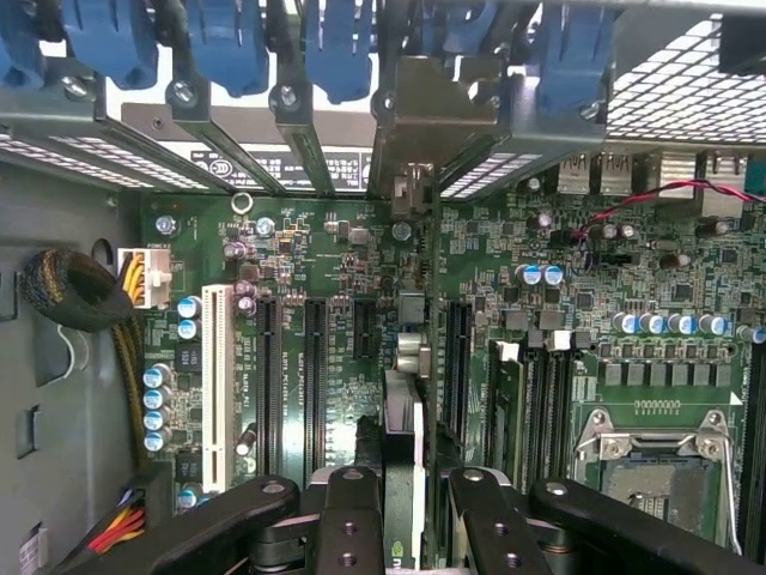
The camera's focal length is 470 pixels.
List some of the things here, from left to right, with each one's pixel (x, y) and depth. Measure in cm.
1. black braided cable: [71, 289]; 14.1 cm
2. blue plastic latch: [115, 38]; 7.8 cm
3. white power connector: [156, 279]; 18.3 cm
4. blue plastic latch: [226, 40]; 7.8 cm
5. blue plastic latch: [338, 47]; 8.0 cm
6. blue plastic latch: [427, 31]; 8.5 cm
7. blue plastic latch: [467, 25]; 8.2 cm
8. blue plastic latch: [571, 46]; 8.0 cm
9. green motherboard: [619, 365]; 20.9 cm
10. red and black wire: [723, 189]; 15.5 cm

